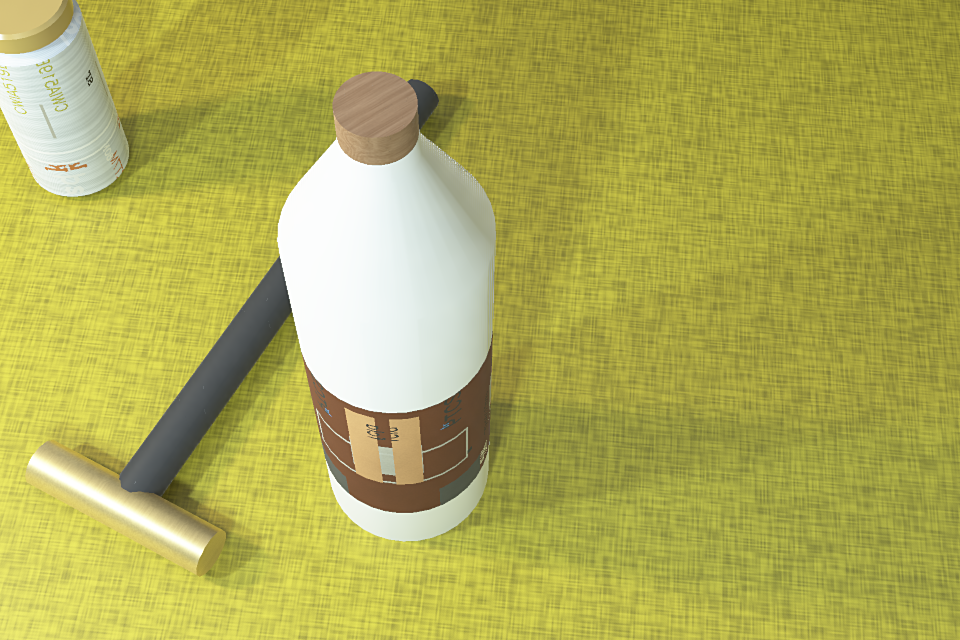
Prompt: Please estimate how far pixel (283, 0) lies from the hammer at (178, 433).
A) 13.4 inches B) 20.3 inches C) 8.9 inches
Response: A)

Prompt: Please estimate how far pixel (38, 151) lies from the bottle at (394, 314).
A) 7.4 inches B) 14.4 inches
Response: B)

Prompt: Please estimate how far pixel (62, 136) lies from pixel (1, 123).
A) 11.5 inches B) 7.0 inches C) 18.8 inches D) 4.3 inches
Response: D)

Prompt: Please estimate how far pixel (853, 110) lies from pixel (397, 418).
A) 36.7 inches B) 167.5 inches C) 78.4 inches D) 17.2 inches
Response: D)

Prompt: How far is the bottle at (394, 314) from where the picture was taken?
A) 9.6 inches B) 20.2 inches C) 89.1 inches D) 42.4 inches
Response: B)

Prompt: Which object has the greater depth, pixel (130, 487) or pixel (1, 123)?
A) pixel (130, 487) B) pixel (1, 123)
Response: B)

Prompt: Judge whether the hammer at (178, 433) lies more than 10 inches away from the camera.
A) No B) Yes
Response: B)

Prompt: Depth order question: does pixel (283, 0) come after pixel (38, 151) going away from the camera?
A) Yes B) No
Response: A)

